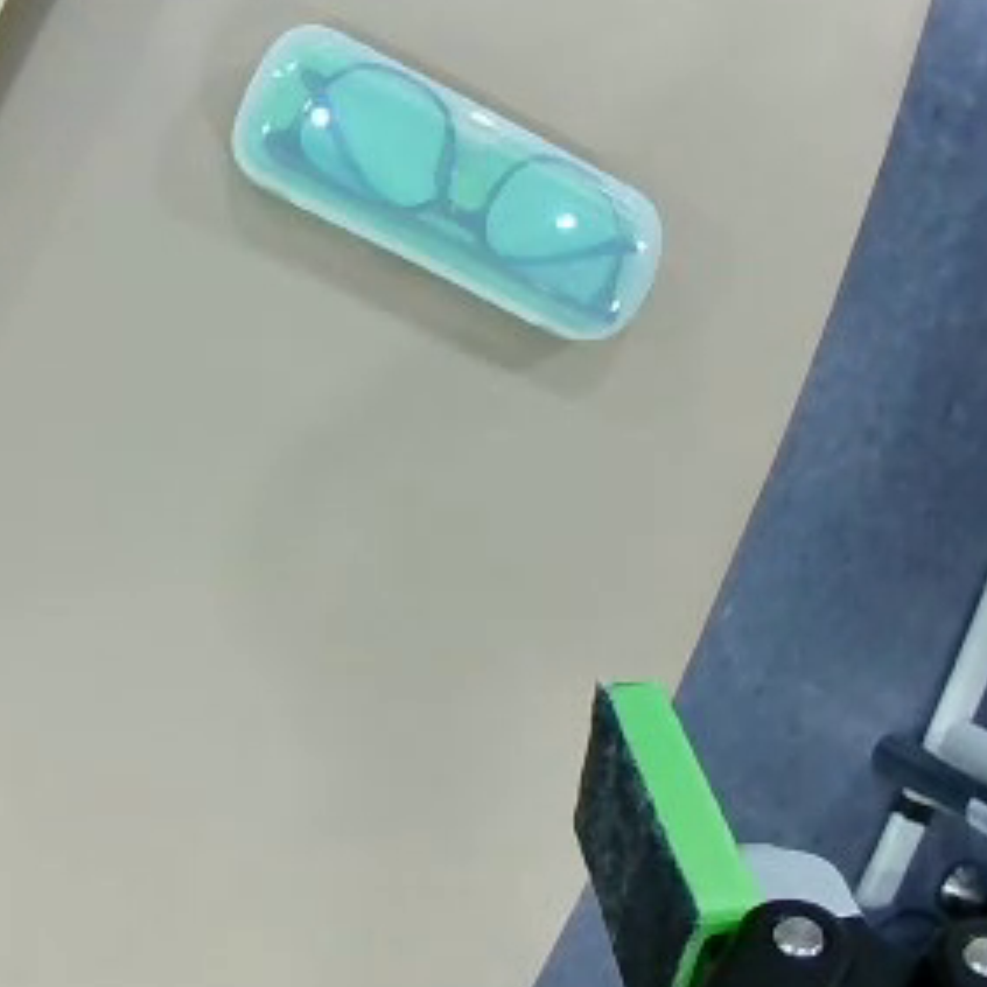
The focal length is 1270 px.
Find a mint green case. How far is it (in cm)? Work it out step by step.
Location: (344, 131)
Opposite edges: (250, 85), (648, 283)
Span in pixels = sqrt((648 - 250)**2 + (283 - 85)**2) = 445 px
Physical span ~ 15.9 cm
Depth = focal length * physical span / span in pixels = 1270 * 15.9 / 445 = 45.4 cm
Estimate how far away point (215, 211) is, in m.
0.451
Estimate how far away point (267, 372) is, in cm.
45.7
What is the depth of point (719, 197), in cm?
48.5
